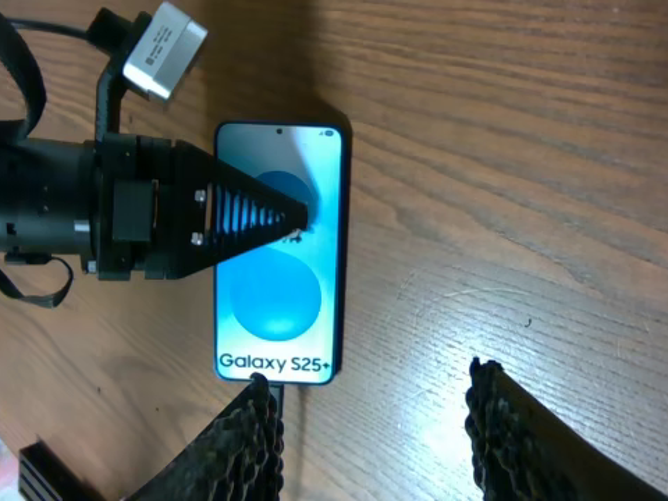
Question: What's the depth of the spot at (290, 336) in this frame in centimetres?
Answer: 27.8 cm

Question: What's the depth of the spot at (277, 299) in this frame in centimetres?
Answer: 27.7 cm

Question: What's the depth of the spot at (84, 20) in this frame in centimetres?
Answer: 40.5 cm

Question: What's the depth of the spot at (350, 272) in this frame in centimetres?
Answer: 27.1 cm

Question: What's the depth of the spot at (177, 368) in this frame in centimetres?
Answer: 38.3 cm

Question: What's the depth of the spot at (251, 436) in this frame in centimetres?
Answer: 7.3 cm

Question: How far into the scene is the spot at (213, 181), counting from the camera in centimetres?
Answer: 22.9 cm

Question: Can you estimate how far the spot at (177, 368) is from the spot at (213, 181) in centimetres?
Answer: 21.5 cm

